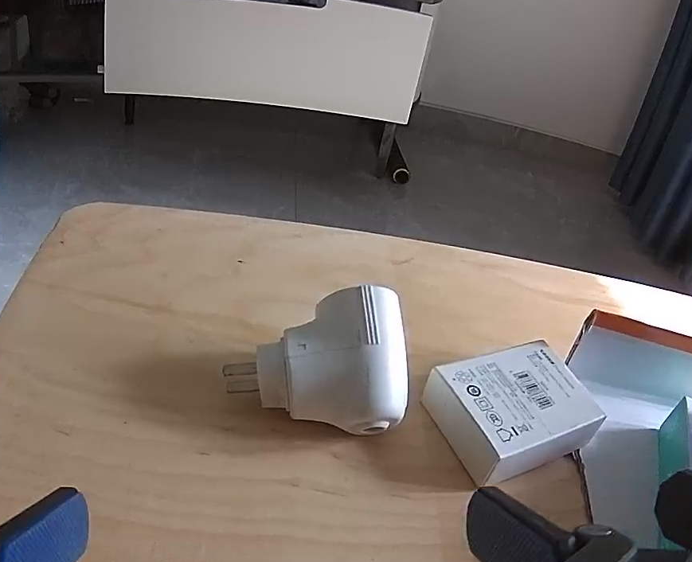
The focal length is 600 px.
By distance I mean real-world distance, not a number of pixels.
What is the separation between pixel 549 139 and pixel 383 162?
23.92 inches

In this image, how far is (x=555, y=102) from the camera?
1557 mm

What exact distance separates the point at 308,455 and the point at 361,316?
0.213 ft

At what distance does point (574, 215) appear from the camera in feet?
4.625

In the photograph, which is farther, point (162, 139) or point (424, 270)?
point (162, 139)

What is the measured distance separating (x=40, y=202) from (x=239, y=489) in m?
0.983

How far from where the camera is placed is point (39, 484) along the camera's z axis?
0.680 ft

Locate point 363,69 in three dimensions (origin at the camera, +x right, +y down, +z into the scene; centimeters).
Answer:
(3.9, -39.1, 105.3)

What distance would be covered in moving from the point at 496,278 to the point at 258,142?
104.7cm

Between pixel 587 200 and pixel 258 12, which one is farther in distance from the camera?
pixel 587 200

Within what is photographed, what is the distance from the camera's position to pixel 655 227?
1.326 metres

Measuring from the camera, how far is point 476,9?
1.395 meters

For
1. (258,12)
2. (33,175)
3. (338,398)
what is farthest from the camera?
(33,175)

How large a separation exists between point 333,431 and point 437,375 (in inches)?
2.17

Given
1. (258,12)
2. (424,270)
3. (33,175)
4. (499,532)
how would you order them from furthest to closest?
(33,175) > (258,12) > (424,270) > (499,532)

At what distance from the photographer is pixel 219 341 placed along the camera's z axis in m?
0.295

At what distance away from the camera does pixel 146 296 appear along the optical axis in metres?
0.312

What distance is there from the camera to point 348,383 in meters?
0.236

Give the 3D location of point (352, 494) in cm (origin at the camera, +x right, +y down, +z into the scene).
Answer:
(0.4, 8.9, 23.8)

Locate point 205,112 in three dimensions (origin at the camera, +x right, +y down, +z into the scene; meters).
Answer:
(-0.342, -0.431, 1.433)

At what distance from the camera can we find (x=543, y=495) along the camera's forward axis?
0.256 m

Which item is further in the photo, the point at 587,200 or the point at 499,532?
the point at 587,200

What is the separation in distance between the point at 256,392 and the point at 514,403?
121 millimetres
